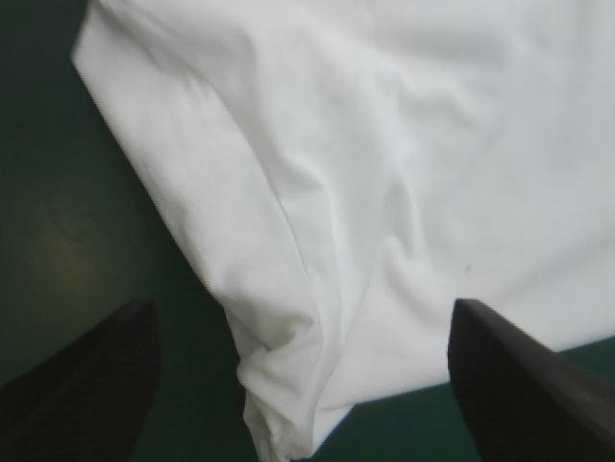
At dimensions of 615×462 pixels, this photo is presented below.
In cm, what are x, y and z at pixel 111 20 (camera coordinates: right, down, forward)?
(-8.8, -8.6, 22.1)

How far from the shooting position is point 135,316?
104 mm

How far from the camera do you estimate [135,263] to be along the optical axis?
24.2 centimetres

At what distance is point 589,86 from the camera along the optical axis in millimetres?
246

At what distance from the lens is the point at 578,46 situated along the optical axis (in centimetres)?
24.2

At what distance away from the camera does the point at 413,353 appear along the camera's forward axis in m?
0.257

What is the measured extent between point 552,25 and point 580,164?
0.072 meters

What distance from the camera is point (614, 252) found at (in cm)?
26.0

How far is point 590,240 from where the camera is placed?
0.258 m

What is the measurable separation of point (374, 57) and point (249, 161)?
7.9cm

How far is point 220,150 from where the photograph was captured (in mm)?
230

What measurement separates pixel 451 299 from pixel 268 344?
105mm

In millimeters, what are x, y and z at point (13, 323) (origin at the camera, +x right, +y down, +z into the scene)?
(-146, 59, 242)

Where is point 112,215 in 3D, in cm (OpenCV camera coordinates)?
(-9.5, 0.4, 23.7)

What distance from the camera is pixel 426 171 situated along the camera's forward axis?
245 millimetres

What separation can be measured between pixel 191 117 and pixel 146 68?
30 mm

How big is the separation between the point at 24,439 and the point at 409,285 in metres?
0.212

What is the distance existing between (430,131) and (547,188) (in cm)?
7.0
